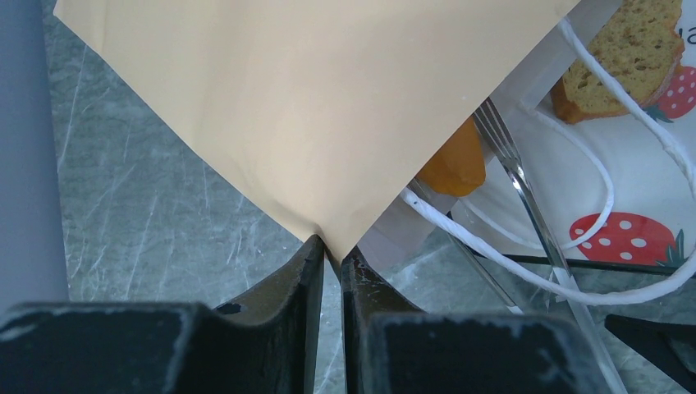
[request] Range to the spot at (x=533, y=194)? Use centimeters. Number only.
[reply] 27
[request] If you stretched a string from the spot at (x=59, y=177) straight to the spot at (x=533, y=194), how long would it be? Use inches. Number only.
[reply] 19
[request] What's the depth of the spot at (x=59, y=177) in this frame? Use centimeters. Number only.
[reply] 39
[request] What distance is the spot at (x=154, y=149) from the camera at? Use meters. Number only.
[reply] 0.36
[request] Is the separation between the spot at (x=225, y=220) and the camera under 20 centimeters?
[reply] No
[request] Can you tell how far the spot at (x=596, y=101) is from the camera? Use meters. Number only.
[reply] 0.24
